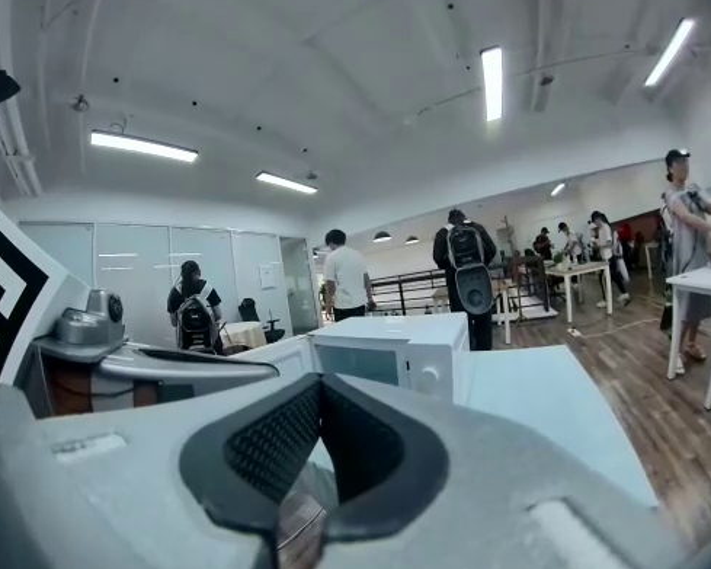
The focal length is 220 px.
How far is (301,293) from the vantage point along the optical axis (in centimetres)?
476.3

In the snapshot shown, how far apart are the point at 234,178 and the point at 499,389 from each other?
462.9 cm

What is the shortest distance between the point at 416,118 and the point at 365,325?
150.46 inches

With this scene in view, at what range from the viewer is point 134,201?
2.070 metres

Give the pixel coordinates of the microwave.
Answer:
[396,354]

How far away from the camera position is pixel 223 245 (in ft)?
10.759

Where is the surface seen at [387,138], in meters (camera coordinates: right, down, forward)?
(0.659, -2.647, 3.549)

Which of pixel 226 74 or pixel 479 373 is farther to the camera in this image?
pixel 226 74

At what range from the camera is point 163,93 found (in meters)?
1.417

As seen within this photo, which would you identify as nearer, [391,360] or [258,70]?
[391,360]

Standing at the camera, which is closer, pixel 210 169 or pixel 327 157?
pixel 210 169

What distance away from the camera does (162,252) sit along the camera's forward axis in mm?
2418

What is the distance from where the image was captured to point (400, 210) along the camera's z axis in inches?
162.72

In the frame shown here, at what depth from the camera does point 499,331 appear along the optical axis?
3.074 m

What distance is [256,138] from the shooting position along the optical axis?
2836 millimetres

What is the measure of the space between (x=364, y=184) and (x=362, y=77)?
7.497 feet

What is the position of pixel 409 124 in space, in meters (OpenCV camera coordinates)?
(1.002, -2.691, 3.188)

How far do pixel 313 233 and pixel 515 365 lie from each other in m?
4.886
